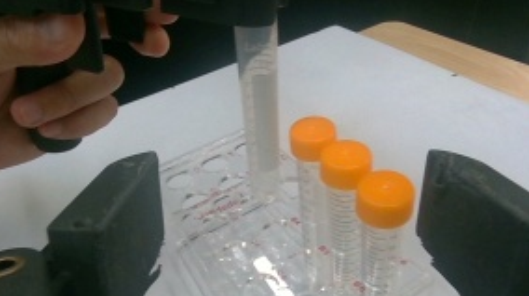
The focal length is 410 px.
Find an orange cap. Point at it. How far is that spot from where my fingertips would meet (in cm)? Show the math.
Where the fingertips would meet: pixel (294, 206), depth ≈ 11.2 cm
Orange cap: pixel (384, 190), depth ≈ 14.5 cm
Ahead = object depth - fingertip depth = 14.5 - 11.2 = 3.3 cm
Right of the fingertips ≈ 3.5 cm
Down from the fingertips ≈ -0.4 cm
Distance = √(ahead² + right² + down²) = √(3.3² + 3.5² + (-0.4)²) = 4.8 cm
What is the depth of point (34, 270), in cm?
6.8
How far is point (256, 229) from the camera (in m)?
0.212
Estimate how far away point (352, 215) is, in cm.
16.9
